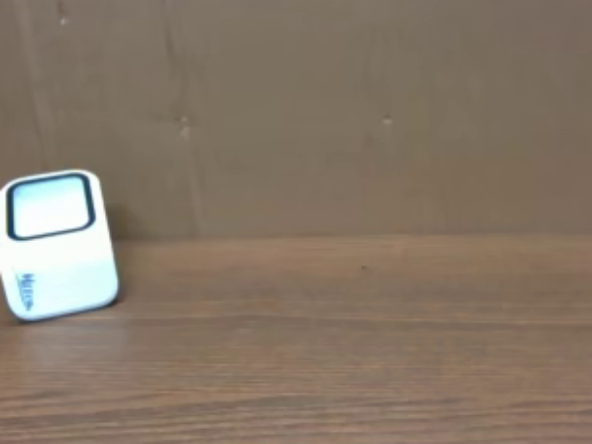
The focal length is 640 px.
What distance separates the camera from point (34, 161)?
2.129 feet

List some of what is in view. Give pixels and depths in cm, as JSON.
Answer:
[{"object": "scanner", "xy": [55, 245], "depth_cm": 50.6}, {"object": "brown cardboard wall", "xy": [438, 45], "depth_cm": 56.4}]

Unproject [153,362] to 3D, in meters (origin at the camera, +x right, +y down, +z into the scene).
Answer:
(-0.103, 0.102, 0.450)

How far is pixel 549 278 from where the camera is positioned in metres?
0.530

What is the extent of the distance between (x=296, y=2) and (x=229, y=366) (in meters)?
0.320

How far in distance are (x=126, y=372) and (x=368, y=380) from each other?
170mm

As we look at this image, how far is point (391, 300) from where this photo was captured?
514 mm

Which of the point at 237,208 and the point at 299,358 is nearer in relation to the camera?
the point at 299,358

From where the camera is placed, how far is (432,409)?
388mm

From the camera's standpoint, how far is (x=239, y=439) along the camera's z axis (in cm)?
37.2

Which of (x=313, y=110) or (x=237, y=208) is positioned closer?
(x=313, y=110)

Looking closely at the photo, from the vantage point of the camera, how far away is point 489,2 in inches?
21.52

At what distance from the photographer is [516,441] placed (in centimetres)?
35.8

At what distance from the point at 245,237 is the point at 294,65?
180mm

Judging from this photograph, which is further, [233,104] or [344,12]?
[233,104]

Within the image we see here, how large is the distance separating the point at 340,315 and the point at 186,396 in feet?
0.466

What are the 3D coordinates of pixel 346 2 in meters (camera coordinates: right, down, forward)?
(0.043, -0.188, 0.559)

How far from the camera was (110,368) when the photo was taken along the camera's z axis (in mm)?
447
